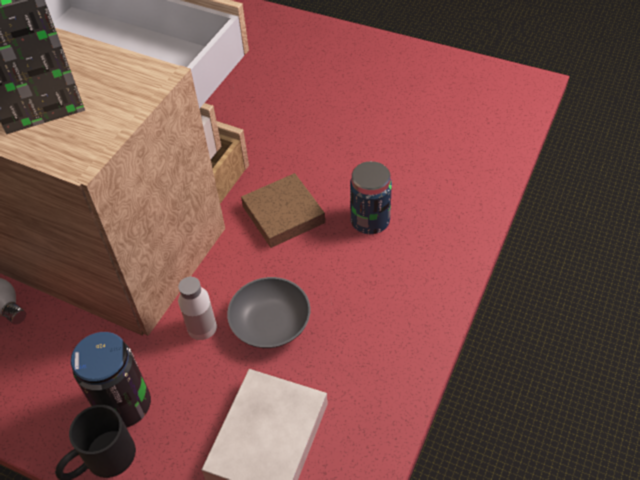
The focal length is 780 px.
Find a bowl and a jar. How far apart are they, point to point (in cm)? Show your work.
Bowl: pixel (269, 312), depth ≈ 118.2 cm
Jar: pixel (370, 197), depth ≈ 119.6 cm
Gap in the image plane ≈ 23.2 cm
Depth gap = 119.6 - 118.2 = 1.4 cm
Total distance = √(gap in the image plane² + depth gap²) = √(23.2² + 1.4²) = 23.2 cm
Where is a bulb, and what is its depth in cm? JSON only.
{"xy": [10, 304], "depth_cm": 116.7}
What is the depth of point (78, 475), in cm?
101.9
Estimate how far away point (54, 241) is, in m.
1.06
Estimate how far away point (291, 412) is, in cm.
104.7
